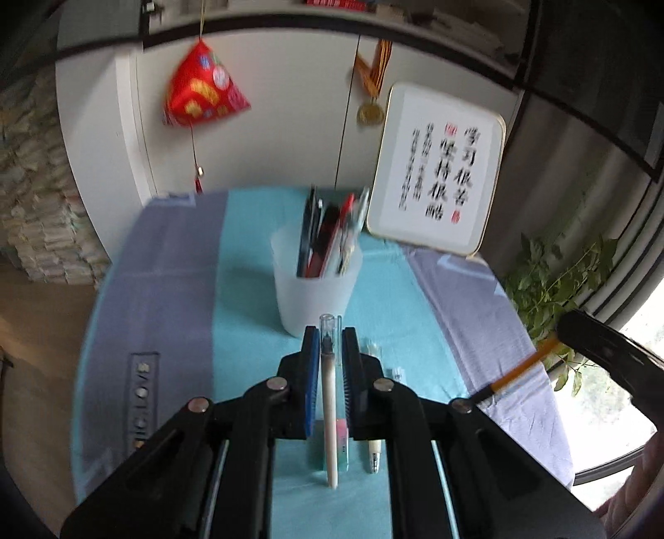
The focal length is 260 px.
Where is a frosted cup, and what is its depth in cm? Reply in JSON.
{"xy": [303, 300], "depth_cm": 19.9}
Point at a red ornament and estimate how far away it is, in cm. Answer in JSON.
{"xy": [201, 92], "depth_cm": 32.5}
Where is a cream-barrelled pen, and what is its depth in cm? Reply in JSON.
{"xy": [328, 322], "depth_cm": 12.3}
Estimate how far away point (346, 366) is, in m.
0.091
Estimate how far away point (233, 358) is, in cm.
22.0
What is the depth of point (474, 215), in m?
0.343
